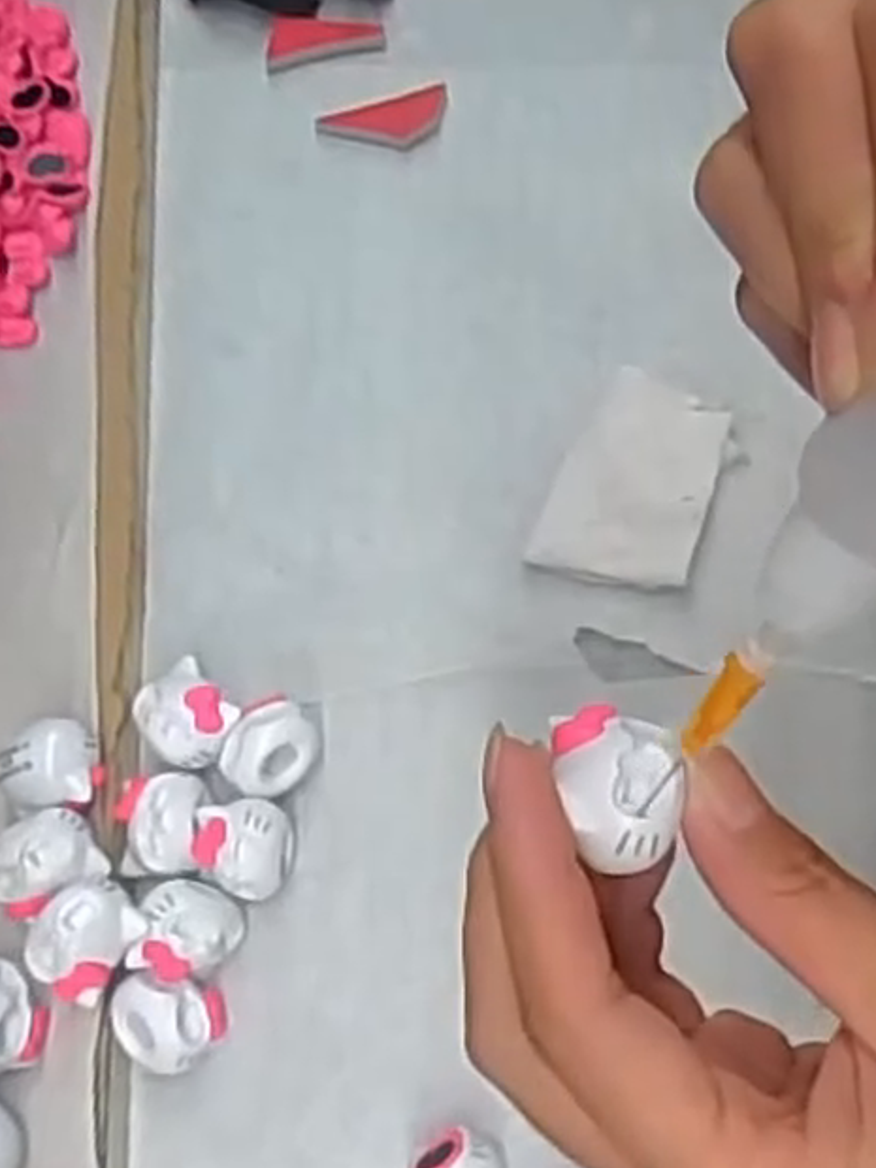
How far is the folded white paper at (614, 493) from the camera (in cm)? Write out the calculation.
Opposite edges: (665, 380), (600, 584)
True size ~ 5.7 cm
Size in the image = sqrt((665 - 600)**2 + (584 - 380)**2) = 214 px
Focal length ~ 1370 px
Distance from the camera = focal length * true size / size in the image = 1370 * 5.7 / 214 = 36.5 cm
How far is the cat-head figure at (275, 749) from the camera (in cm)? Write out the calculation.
Opposite edges: (219, 753), (320, 753)
True size ~ 2.5 cm
Size in the image = 320 - 219 = 101 px
Distance from the camera = focal length * true size / size in the image = 1370 * 2.5 / 101 = 33.9 cm
